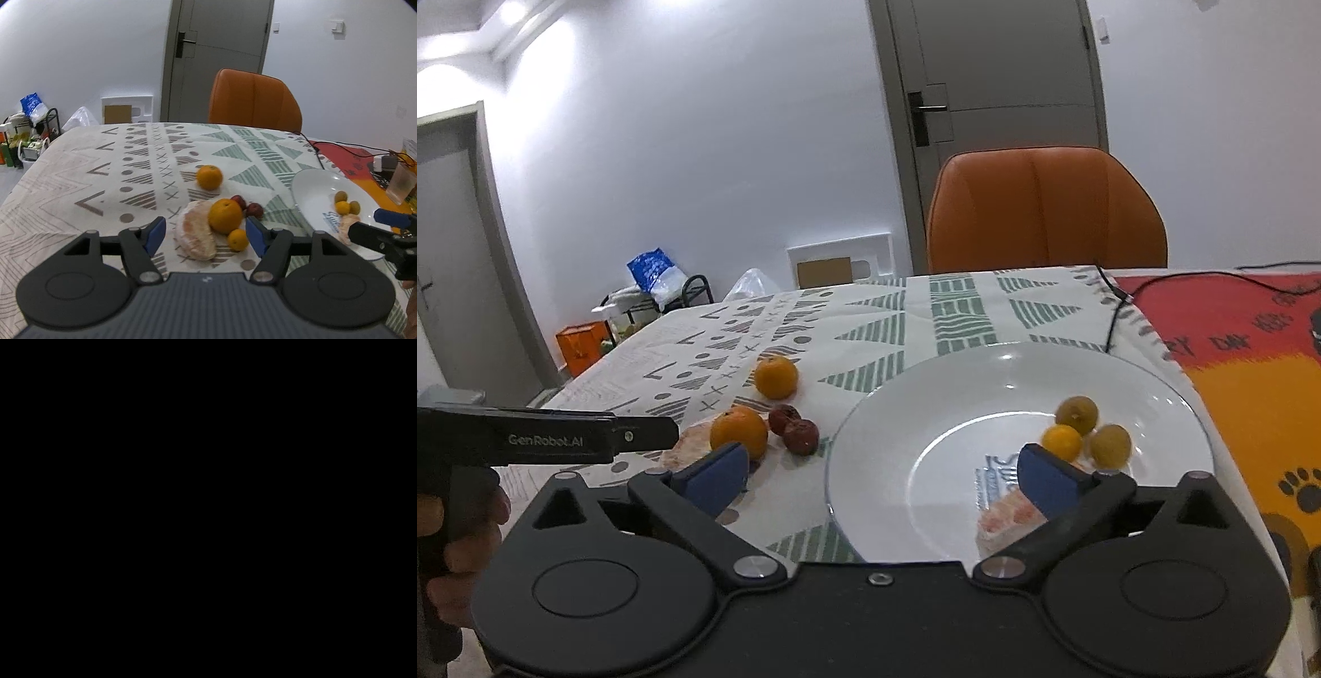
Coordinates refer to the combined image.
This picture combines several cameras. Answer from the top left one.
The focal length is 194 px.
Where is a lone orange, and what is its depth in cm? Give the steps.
Position in the image: (209, 177)
Endpoints: (195, 178), (222, 178)
Apparent span = 222 − 195 = 27 px
Actual span ≈ 4.1 cm
Distance = focal length × actual span ÷ apparent span = 194 × 4.1 ÷ 27 = 29.5 cm
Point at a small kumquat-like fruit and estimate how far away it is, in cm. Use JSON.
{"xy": [237, 240], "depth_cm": 19.8}
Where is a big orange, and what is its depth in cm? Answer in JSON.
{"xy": [225, 215], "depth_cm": 21.4}
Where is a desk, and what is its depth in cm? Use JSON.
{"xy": [78, 167], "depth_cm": 28.5}
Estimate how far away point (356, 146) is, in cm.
66.3
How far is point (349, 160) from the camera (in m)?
0.515
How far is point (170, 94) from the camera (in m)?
1.546
